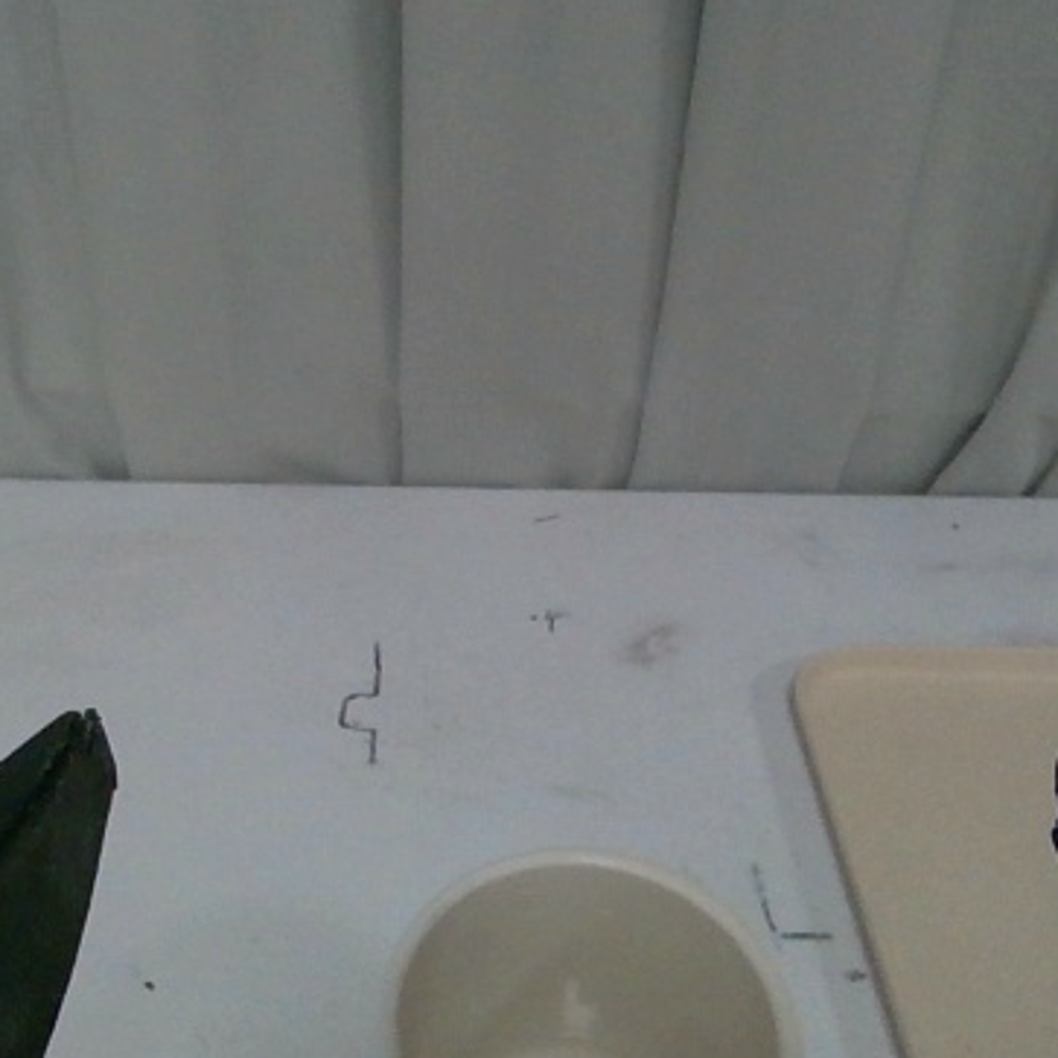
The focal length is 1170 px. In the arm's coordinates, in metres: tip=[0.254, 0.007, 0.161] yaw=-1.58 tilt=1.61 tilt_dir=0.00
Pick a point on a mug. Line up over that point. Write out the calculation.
Mug: at (596, 1030)
Going straight down, the gripper lands: below the picture
Error right in the picture ≈ 0.040 m
Error up in the picture ≈ 0.142 m
Picture right, in the arm's axes = (cos(yaw), sin(yaw)) = (cos(-1.58), sin(-1.58)) = (-0.009, -1.000)
Picture up, in the arm's axes = (-sin(yaw), cos(yaw)) = (1.000, -0.009)
Move = error right × picture right + error up × picture up = 0.040 × (-0.009, -1.000) + 0.142 × (1.000, -0.009) = (0.142, -0.041) m
Goal = tip + move = (0.254, 0.007) + (0.142, -0.041) = (0.396, -0.034) m
Length of the move = √(0.142² + (-0.041)²) = 0.148 m
Lined up before moving (within 0.02 m)? 0.148 ≥ 0.02, so no
